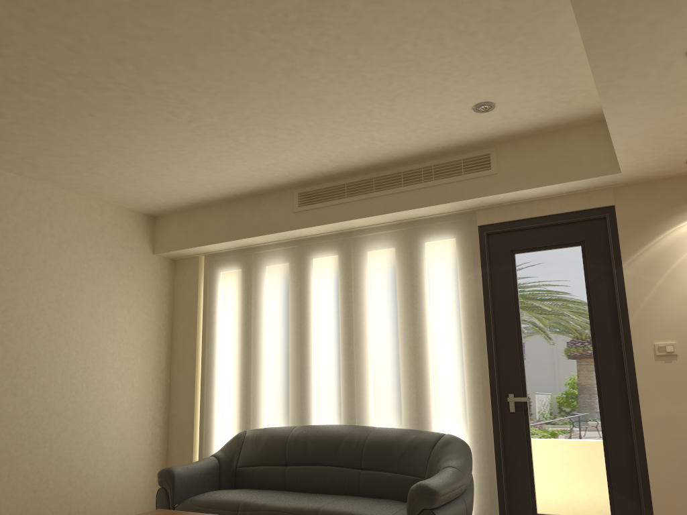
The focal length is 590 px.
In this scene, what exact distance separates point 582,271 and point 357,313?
185cm

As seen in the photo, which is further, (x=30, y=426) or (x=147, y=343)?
(x=147, y=343)

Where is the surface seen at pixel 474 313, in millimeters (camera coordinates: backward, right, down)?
(-4653, 1026, 438)

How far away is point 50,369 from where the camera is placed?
497cm

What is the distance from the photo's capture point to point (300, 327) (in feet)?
17.8

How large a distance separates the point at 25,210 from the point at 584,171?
441 centimetres

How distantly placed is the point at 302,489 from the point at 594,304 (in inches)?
102

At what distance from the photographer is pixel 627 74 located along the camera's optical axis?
2.74 meters

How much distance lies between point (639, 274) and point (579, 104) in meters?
1.26

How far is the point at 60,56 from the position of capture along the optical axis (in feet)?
10.6

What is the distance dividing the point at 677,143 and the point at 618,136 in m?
0.42

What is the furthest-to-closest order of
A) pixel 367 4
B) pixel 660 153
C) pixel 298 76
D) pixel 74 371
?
pixel 74 371 > pixel 660 153 > pixel 298 76 > pixel 367 4

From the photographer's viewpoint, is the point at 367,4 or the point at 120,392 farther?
the point at 120,392

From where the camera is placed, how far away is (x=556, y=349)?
4378mm

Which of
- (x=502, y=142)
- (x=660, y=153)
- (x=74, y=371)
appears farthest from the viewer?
(x=74, y=371)

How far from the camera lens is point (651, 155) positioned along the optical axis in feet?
12.3

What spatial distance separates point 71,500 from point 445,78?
4.48m

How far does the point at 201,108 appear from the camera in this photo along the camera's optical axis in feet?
12.6

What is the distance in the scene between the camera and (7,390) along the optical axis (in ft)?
15.2

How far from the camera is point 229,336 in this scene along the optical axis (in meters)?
5.80

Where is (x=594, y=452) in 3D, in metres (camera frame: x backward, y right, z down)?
(-4.14, 1.75, 1.36)

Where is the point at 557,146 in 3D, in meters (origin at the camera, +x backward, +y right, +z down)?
(-4.28, 1.54, -0.80)

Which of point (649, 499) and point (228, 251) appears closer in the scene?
point (649, 499)
